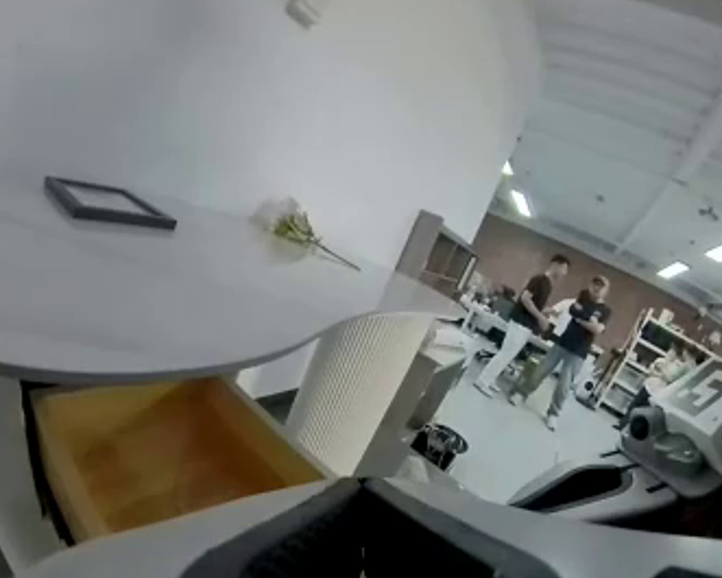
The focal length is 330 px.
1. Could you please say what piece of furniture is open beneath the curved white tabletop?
An empty wooden drawer
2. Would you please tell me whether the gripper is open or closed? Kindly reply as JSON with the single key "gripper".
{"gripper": "closed"}
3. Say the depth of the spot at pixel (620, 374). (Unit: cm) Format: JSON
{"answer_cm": 505}
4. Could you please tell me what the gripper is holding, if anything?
Nothing
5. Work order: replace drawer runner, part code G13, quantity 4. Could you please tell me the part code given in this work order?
The part code is G13.
